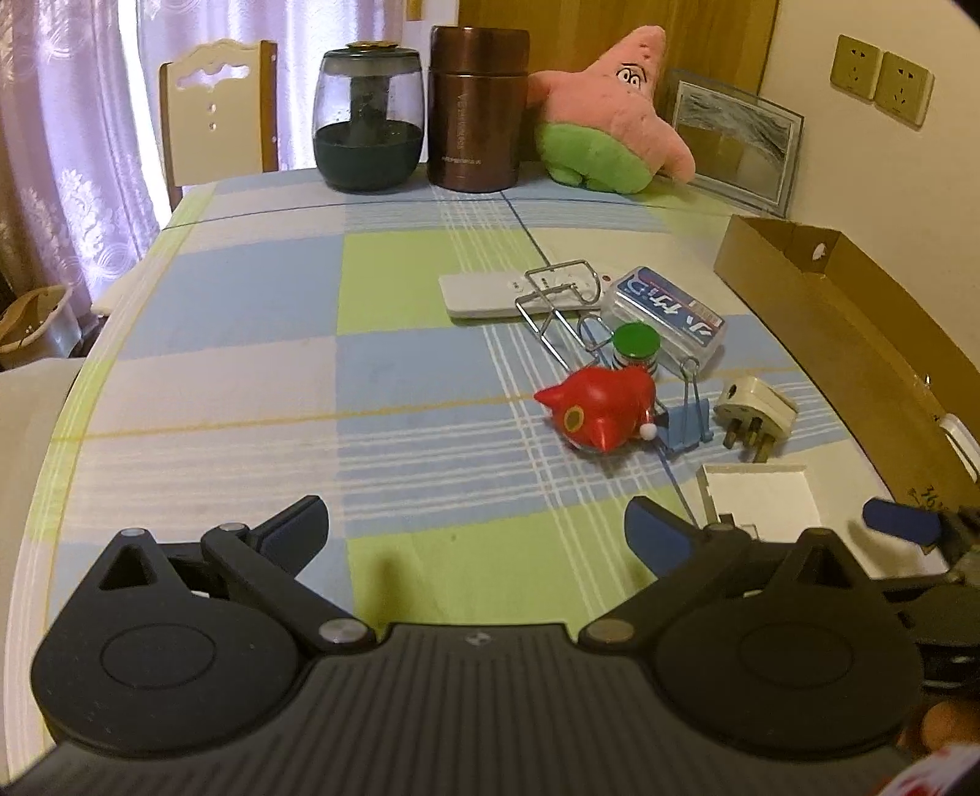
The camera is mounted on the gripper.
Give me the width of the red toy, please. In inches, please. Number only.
1.8

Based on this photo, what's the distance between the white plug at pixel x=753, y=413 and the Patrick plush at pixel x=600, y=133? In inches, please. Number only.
14.4

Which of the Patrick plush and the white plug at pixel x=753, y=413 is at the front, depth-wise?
white plug

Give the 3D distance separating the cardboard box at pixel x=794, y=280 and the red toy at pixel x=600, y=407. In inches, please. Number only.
9.1

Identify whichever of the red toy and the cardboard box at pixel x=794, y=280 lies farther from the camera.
cardboard box

